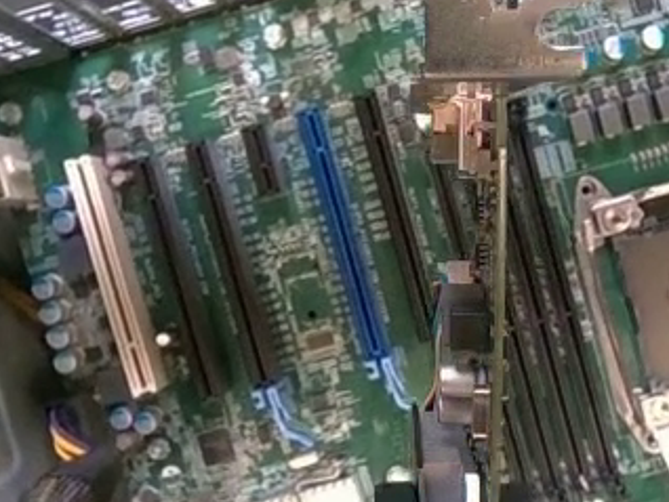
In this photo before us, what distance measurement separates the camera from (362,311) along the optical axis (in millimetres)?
288

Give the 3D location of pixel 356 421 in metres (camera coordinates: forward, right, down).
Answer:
(0.298, 0.008, 0.062)

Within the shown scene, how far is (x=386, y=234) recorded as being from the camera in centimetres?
29.5

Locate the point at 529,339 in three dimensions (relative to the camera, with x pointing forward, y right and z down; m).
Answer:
(0.290, 0.069, 0.031)

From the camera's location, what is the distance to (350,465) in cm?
29.8

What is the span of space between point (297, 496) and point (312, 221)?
0.326 feet

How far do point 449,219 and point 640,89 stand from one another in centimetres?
8.2

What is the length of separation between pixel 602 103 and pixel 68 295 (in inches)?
8.00

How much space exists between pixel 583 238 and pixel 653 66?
6.5 centimetres

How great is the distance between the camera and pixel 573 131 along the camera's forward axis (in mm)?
283

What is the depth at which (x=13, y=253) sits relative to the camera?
1.010ft

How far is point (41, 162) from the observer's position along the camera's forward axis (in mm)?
308

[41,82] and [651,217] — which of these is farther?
[41,82]

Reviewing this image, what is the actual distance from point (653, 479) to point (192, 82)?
21.9cm

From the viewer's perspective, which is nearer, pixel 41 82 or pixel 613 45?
pixel 613 45

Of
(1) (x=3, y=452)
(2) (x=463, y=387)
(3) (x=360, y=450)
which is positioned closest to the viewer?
(2) (x=463, y=387)

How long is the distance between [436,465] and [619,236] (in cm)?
16.7

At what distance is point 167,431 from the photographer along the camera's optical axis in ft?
1.00

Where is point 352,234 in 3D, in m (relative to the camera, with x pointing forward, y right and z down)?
(0.291, 0.007, -0.006)

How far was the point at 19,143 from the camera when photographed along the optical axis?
306 mm

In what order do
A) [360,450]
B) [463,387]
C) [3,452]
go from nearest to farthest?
1. [463,387]
2. [3,452]
3. [360,450]

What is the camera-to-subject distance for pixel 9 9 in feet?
0.82

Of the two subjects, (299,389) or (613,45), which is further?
(299,389)
